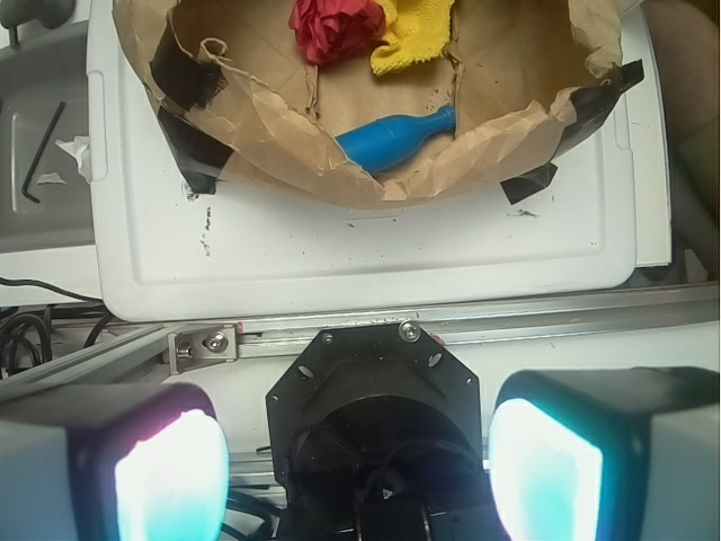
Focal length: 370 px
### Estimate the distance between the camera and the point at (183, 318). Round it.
Close to 11 inches.

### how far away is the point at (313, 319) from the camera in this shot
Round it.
It's 11 inches away.

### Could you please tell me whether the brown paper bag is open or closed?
The brown paper bag is open at the top.

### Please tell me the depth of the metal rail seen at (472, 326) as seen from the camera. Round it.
Looks like 11 inches.

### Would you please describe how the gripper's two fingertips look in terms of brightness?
Both fingertips look very bright and overexposed, with a white and cyan glow.

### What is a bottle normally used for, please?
Holding liquids.

